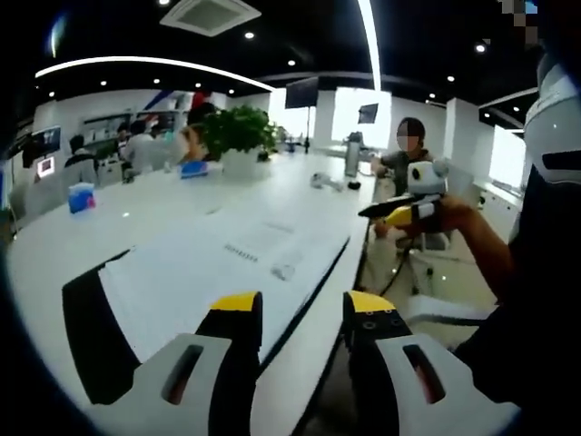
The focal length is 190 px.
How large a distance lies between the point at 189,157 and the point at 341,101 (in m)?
4.92

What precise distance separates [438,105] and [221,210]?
246.41 inches

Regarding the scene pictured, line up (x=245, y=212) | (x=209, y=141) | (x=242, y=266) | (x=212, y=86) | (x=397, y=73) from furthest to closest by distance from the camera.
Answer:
(x=212, y=86)
(x=397, y=73)
(x=209, y=141)
(x=245, y=212)
(x=242, y=266)

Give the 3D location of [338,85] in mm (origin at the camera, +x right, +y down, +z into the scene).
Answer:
(1115, -3610, 4550)

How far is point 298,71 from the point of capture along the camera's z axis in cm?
426.8

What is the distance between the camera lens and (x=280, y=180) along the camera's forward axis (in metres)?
0.78

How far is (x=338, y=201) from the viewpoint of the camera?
1.907 ft

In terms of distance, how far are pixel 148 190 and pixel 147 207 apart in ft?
0.74

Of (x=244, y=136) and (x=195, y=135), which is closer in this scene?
(x=244, y=136)

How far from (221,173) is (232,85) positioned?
20.577 feet

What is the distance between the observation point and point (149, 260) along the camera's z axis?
235 millimetres

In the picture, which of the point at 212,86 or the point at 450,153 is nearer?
the point at 450,153

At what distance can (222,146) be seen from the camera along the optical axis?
0.67 m

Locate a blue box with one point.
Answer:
(82, 197)

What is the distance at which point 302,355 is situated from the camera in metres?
0.15

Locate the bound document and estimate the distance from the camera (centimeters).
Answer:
[204,282], 22.0 centimeters

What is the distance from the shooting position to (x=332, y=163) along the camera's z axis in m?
1.39

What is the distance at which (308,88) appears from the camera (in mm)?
1783

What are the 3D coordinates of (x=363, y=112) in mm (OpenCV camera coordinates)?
(1019, -1583, 2623)
